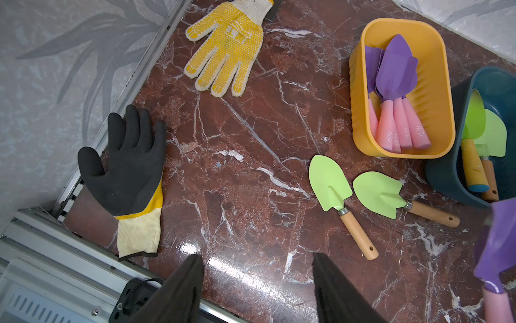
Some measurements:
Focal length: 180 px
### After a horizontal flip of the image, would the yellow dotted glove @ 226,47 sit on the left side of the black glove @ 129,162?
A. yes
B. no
A. yes

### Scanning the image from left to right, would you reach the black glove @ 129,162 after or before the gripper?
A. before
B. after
A. before

